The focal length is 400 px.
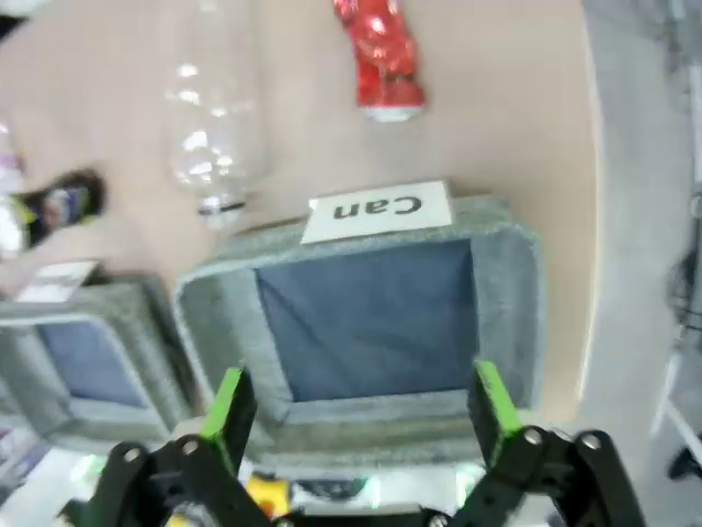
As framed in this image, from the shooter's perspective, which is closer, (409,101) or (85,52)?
(409,101)

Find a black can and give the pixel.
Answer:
(56,202)

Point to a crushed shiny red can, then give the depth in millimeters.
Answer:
(378, 49), 262 millimeters

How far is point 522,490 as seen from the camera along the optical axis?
7.4 centimetres

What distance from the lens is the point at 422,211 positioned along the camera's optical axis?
0.921 ft

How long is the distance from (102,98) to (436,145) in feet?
1.140

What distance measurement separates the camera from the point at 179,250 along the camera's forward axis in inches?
15.12

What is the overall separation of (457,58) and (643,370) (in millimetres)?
1485

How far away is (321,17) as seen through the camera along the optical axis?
29.2 cm

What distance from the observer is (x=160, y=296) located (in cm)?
40.2

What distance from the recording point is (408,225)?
10.53 inches

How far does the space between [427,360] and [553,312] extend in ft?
0.440

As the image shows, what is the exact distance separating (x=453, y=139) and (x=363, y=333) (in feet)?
0.639

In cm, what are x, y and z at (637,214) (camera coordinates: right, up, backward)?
(90.2, 17.8, -101.8)

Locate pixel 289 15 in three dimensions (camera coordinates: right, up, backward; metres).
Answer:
(-0.055, 0.222, -0.295)

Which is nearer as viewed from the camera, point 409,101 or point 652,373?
point 409,101

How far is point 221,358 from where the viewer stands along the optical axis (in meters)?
0.360

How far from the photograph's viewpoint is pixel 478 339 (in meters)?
0.362

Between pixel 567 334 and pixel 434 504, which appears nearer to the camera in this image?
pixel 567 334
